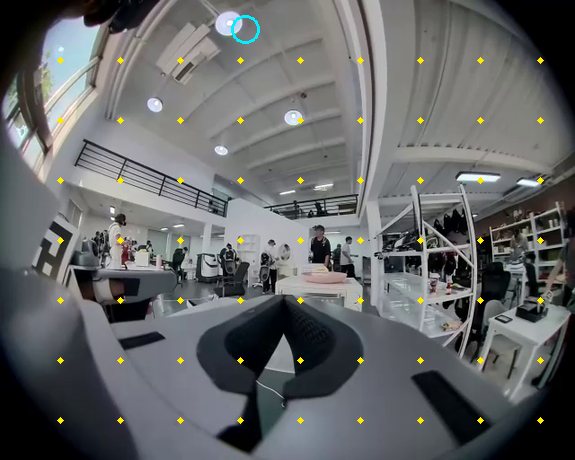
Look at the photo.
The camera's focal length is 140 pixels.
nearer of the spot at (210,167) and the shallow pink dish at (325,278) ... The shallow pink dish at (325,278)
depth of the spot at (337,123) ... 13.7 feet
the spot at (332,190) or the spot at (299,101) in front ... The spot at (299,101)
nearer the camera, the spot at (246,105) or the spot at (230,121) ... The spot at (246,105)
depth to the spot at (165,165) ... 12.4 feet
